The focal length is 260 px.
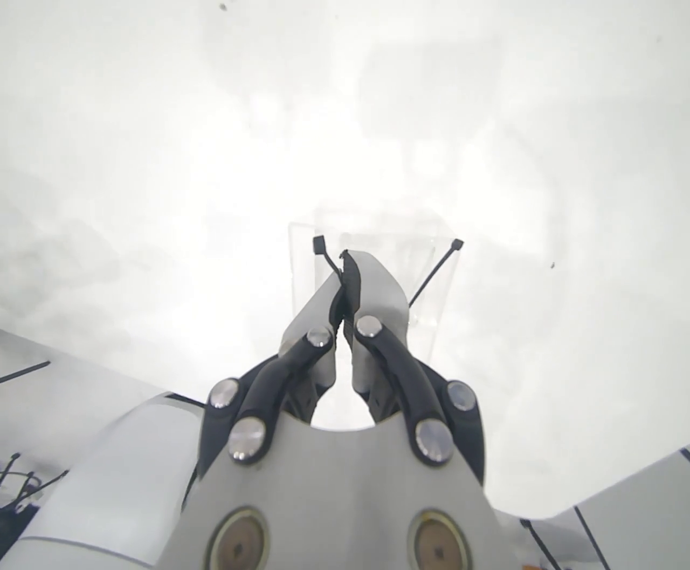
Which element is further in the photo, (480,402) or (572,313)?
(480,402)

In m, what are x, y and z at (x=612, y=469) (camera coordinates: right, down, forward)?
(0.257, 0.194, 0.235)

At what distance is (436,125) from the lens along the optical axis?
13.5 cm

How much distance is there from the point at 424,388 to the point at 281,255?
0.149 m

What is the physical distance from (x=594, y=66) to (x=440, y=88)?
0.068m

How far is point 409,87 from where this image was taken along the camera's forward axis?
0.424ft

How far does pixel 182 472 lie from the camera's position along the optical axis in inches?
15.77

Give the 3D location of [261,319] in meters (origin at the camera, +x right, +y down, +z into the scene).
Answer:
(-0.079, 0.044, 0.217)

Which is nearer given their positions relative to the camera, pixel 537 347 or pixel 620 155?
pixel 620 155

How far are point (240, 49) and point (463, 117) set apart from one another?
0.129m

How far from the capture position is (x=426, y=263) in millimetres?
171

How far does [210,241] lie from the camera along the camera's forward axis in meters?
0.191

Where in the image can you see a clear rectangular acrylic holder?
(295,269)

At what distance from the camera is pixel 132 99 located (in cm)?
15.4

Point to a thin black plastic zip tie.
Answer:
(322, 250)

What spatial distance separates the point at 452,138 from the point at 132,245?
0.852ft

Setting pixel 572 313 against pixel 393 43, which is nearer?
pixel 393 43

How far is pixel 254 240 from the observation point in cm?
18.4

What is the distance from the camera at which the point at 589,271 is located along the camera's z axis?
0.517 feet
